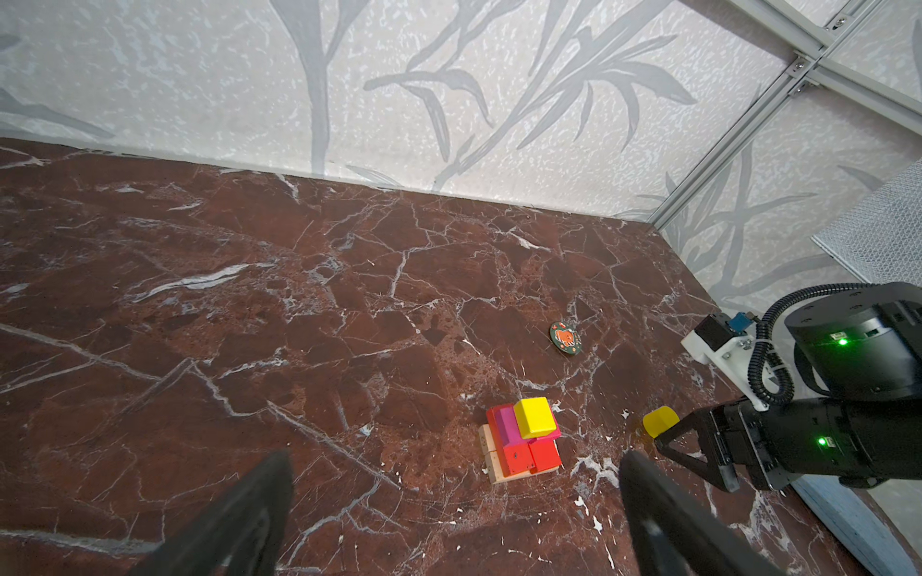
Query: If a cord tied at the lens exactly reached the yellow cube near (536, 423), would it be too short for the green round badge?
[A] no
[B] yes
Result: B
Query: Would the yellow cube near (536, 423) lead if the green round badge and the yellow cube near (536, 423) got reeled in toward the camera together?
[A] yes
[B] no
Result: A
